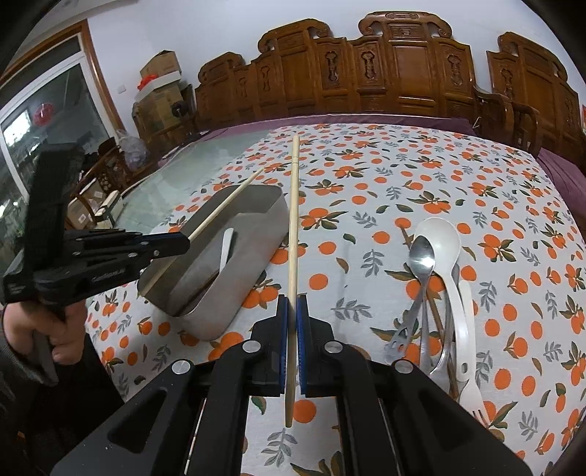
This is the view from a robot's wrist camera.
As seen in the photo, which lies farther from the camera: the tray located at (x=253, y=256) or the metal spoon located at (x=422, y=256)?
the tray
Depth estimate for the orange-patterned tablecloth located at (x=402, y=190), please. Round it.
about 0.31 m
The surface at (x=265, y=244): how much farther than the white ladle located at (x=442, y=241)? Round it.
about 0.06 m
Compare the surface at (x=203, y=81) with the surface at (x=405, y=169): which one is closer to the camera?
the surface at (x=405, y=169)
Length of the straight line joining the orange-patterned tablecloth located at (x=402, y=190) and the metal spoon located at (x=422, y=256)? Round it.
about 0.15 m
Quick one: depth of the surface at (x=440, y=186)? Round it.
about 0.30 m
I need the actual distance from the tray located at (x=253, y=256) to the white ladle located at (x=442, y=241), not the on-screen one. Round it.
about 0.21 m
